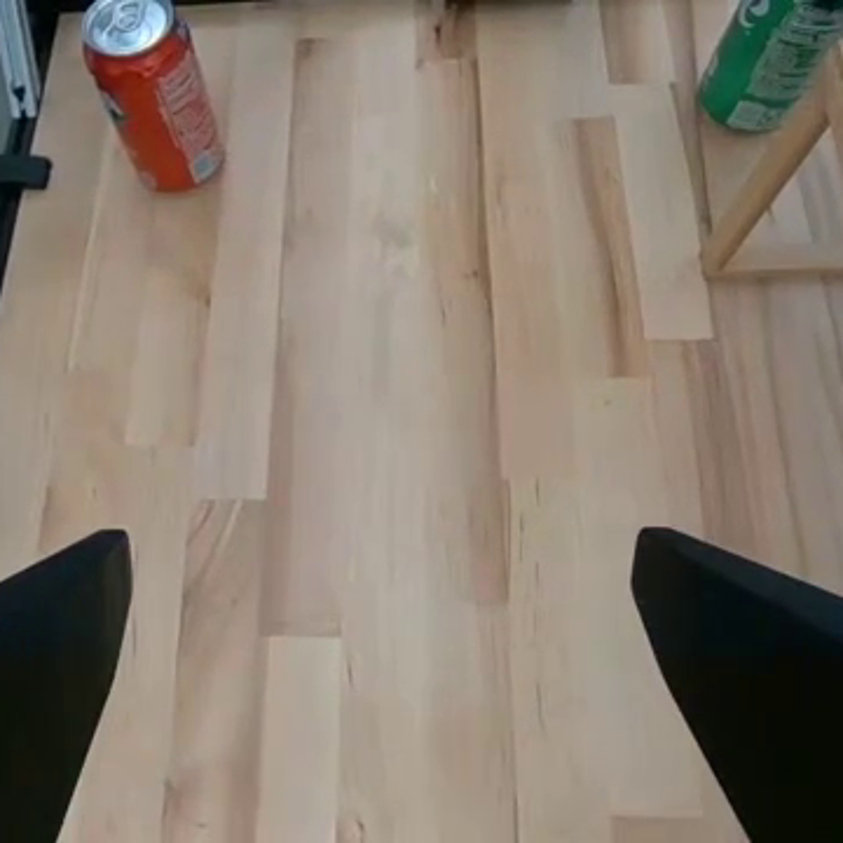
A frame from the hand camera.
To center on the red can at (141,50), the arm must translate left.
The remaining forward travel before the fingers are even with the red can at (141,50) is 385 millimeters.
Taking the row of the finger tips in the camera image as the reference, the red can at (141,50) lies above it.
